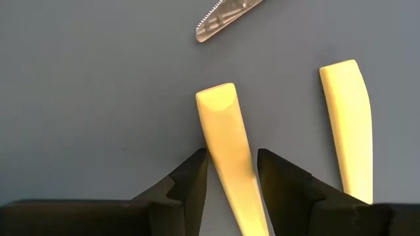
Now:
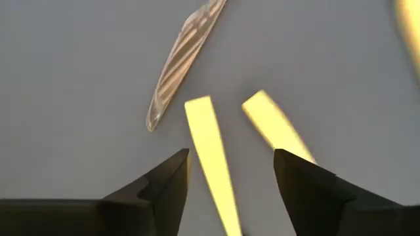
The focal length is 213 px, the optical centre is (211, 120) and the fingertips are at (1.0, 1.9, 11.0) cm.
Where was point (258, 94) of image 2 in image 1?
[348, 62]
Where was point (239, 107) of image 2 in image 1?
[317, 69]
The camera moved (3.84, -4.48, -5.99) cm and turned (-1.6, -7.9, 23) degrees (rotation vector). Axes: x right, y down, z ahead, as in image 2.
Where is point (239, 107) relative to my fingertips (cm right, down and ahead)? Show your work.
Match in image 1: (317, 69)
Lens distortion: small
Corrected for the turn = (317, 69) rotated by (1.6, 7.9, -23) degrees = (324, 12)
Parallax in y = 12 - 107 = -95 px
Pixels from centre = 12 - 120 = -108 px
Depth = (focal length * move down - pixels from centre * move ahead) / parallax = (213 * (-4.48) - (-108) * (-5.99)) / (-95) = (-954.24 - 646.92) / (-95) = -1601.16 / (-95) = 16.9 cm
Right of the camera = (x - centre x) * depth / focal length = (239 - 211) * 16.9 / 213 = 2.2 cm
Down from the camera = (y - centre y) * depth / focal length = (107 - 120) * 16.9 / 213 = -1.0 cm
From the fingertips = (right, down, depth) - fingertips = (2.2, -1.0, 16.9) - (1.0, 1.9, 11.0) = (1.2, -2.9, 5.9) cm
Between the fingers? no
